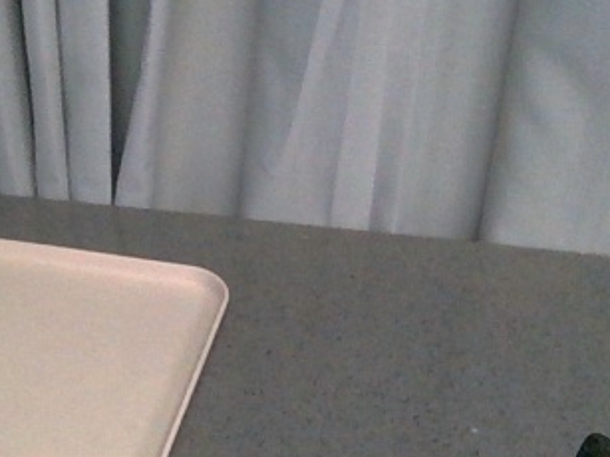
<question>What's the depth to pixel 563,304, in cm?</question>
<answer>58.6 centimetres.</answer>
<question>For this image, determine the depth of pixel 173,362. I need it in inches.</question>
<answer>Depth: 19.3 inches.</answer>
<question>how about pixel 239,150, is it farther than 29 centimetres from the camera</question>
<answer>yes</answer>
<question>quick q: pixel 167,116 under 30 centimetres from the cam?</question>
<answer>no</answer>
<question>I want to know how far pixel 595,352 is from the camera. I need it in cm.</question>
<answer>It's roughly 53.8 centimetres from the lens.</answer>
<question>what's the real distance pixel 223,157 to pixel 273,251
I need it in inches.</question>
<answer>Somewhere around 3.6 inches.</answer>
